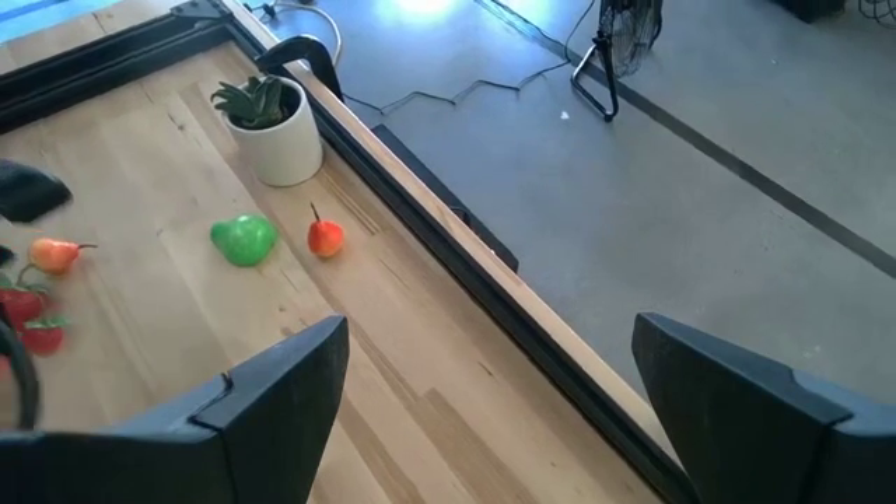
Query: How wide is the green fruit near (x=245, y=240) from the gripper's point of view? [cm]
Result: 5.1 cm
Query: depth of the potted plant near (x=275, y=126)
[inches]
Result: 15.5 in
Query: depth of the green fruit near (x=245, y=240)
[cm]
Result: 39.7 cm
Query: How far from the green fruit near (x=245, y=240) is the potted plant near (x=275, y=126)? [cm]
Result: 10.2 cm
